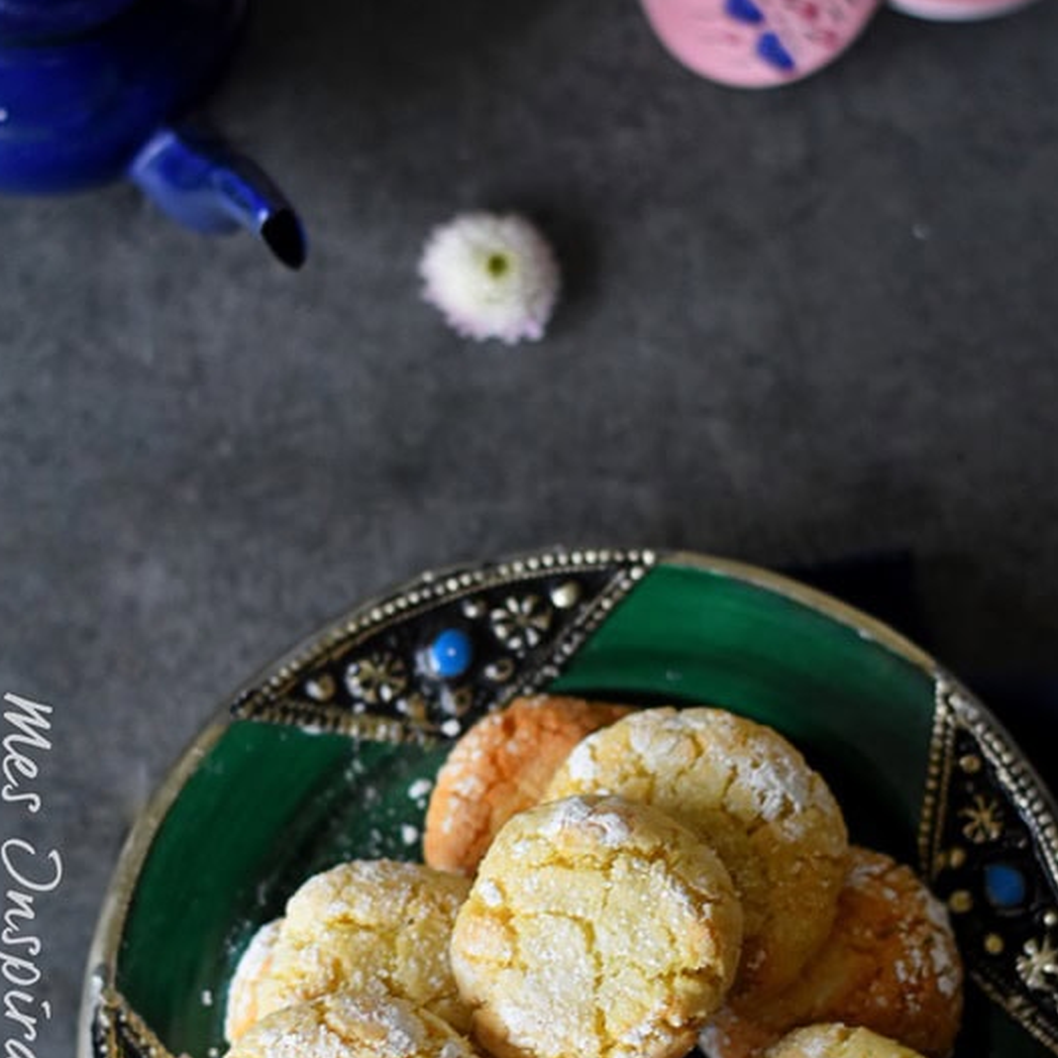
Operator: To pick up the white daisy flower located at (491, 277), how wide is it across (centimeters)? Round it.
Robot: 3 cm
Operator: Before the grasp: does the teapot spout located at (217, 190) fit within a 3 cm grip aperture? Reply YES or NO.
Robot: YES
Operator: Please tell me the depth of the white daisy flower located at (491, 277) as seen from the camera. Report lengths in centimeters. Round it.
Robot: 58 cm
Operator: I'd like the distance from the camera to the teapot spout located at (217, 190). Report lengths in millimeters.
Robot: 524 mm
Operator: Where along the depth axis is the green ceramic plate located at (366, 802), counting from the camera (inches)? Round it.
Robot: 21 in
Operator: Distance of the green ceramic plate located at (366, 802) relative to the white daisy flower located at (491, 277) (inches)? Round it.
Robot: 5 in
